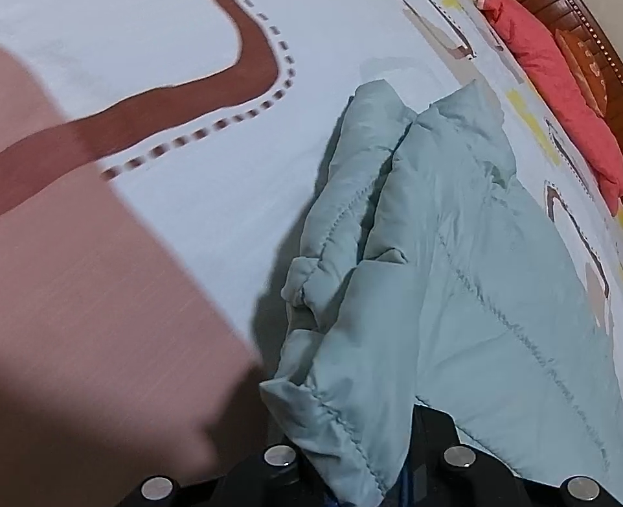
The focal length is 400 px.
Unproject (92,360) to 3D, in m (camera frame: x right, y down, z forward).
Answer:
(-0.060, 0.027, 0.094)

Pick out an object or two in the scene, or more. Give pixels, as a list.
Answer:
- bed (68, 25)
- pale green quilted jacket (476, 278)

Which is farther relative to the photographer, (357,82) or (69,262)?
(357,82)

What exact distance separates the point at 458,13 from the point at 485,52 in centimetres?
11.0

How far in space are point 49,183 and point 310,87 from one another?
145mm

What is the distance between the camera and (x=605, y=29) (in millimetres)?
1198

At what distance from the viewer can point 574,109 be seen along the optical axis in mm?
1063

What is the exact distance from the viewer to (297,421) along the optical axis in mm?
78

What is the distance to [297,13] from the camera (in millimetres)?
230

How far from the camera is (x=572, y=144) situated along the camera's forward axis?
3.524 ft

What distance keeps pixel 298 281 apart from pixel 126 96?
0.095 metres

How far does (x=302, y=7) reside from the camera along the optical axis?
23.9 centimetres

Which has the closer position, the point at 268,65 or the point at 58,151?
the point at 58,151

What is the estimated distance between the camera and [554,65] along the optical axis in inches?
41.17

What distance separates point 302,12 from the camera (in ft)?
0.773

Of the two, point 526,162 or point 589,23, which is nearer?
point 526,162

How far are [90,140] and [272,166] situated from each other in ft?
0.249

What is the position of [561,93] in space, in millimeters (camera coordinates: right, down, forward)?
(795, -550, 1057)
